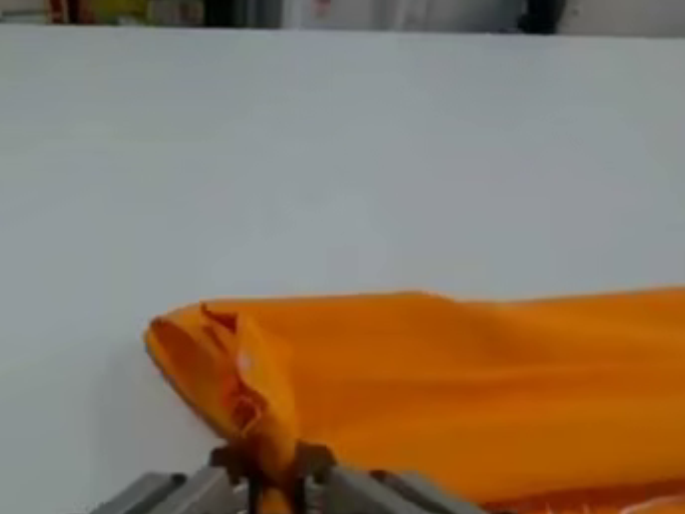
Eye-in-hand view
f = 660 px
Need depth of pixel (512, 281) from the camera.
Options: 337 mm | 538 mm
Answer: 337 mm
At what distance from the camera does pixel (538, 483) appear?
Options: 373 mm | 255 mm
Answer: 255 mm
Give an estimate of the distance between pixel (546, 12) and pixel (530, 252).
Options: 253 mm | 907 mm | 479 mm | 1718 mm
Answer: 1718 mm
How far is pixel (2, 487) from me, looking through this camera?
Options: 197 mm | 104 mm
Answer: 197 mm
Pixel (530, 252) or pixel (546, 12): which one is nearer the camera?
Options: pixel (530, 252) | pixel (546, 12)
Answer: pixel (530, 252)
